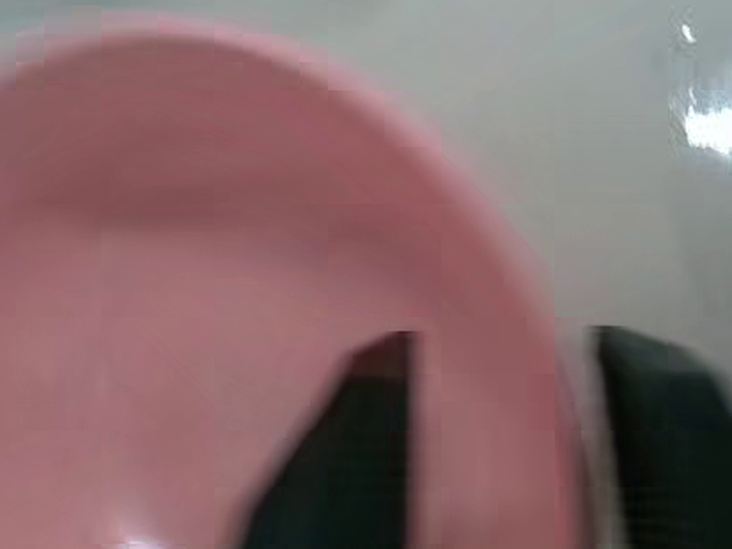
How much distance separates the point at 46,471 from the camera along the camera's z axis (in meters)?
0.148

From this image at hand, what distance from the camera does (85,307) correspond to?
14.4cm

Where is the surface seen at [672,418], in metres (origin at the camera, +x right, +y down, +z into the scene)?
(0.031, 0.015, 0.068)

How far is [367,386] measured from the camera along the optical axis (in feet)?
0.257

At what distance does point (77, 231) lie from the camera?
13.9 centimetres

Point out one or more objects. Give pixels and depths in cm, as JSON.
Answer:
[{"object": "bowl", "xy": [103, 307], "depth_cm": 14.4}]

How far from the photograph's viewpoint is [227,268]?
132 millimetres

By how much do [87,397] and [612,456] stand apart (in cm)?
10.7

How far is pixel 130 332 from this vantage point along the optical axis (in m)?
0.143

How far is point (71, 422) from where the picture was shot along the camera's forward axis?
14.8 cm

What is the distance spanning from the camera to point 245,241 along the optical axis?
0.421 ft

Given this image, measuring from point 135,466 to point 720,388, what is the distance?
116 mm

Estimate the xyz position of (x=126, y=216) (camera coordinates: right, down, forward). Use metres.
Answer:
(-0.044, -0.011, 0.135)
